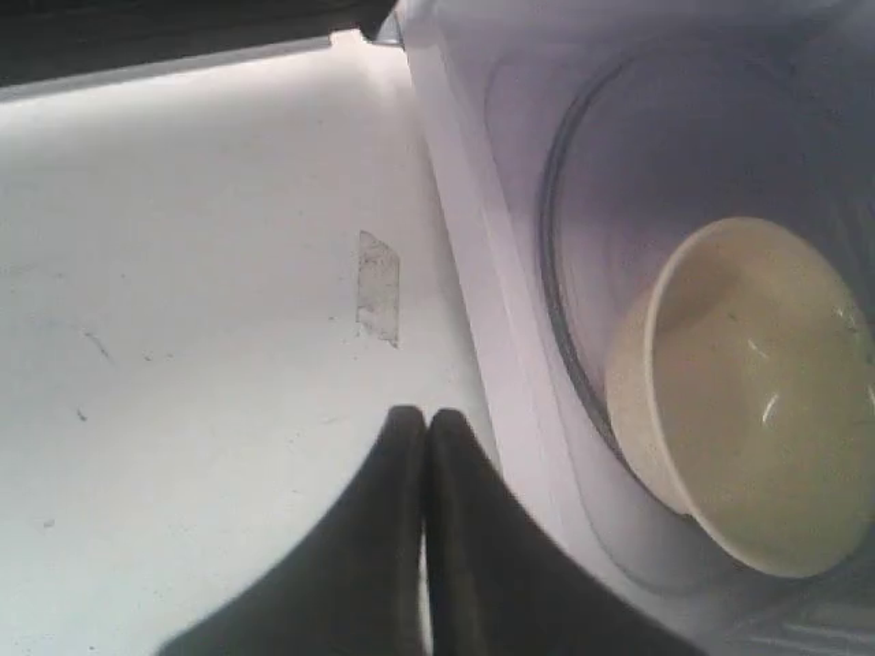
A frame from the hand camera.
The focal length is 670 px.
[request] Reading the photo left to right like a line of English text, do you come to the cream bowl at pixel x=754, y=398 after or before the photo's centre? Return JSON.
[reply] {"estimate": "after"}
[request] When the cream bowl at pixel x=754, y=398 is dragged toward the photo's centre, which side of it leads, left or right? Return JSON.
[reply] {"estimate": "left"}
